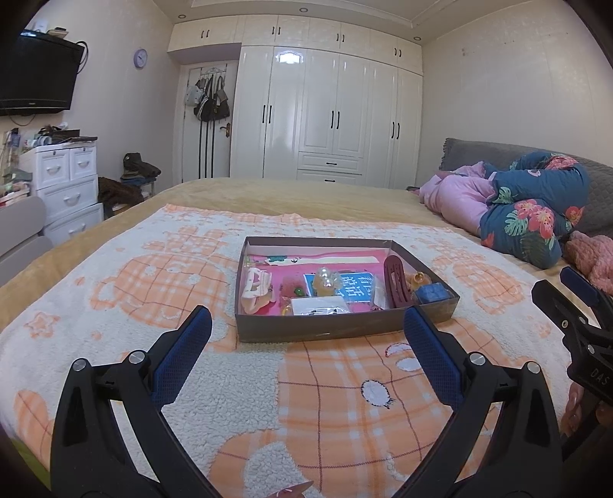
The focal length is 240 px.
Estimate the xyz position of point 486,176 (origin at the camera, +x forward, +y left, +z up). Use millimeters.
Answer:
(1251, -1268, 474)

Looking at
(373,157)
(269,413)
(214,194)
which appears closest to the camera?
(269,413)

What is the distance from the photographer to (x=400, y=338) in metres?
0.26

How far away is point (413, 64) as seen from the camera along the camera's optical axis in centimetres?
224.4

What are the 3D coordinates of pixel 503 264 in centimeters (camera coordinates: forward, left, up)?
(48.3, -54.5, -5.7)

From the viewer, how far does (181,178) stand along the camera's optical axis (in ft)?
9.87

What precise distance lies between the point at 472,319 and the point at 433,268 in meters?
0.17

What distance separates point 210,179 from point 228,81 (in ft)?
6.83

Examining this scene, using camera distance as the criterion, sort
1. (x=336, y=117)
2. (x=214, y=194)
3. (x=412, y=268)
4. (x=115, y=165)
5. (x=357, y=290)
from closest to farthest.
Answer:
(x=357, y=290) < (x=412, y=268) < (x=214, y=194) < (x=115, y=165) < (x=336, y=117)

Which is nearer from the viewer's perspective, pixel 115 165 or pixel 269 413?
pixel 269 413

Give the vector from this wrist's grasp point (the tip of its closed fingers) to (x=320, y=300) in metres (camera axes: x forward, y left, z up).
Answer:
(0.143, -0.017, -0.032)

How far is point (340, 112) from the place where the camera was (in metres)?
2.47

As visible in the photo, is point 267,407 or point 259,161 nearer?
point 267,407

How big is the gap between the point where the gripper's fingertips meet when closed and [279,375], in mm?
110

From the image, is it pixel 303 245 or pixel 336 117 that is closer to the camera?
pixel 303 245

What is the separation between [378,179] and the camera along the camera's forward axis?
9.170 ft

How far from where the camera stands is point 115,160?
157.8 centimetres

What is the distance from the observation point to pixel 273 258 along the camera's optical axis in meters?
0.43

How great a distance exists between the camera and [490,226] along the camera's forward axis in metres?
0.64

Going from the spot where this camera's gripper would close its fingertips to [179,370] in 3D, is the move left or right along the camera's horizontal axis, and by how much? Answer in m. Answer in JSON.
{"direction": "left", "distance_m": 0.046}

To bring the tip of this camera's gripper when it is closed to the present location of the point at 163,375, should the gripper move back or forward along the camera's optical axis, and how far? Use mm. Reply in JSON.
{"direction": "back", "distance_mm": 74}

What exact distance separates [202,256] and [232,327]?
199 millimetres

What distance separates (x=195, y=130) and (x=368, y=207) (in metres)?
2.92

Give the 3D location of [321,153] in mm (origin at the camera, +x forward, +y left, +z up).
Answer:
(2635, -181, 1063)

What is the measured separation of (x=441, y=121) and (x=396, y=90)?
0.71 metres

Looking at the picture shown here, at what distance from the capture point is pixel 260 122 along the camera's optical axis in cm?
242.7

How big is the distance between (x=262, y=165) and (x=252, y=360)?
2654mm
